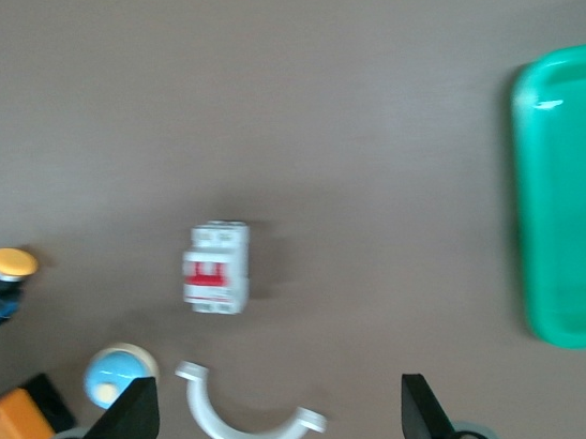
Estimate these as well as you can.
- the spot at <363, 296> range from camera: 40.4 cm
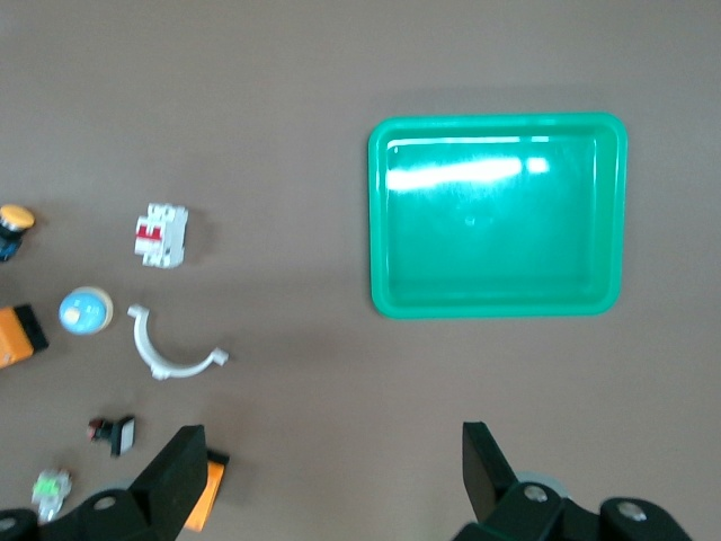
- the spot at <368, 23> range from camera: 56.7 cm
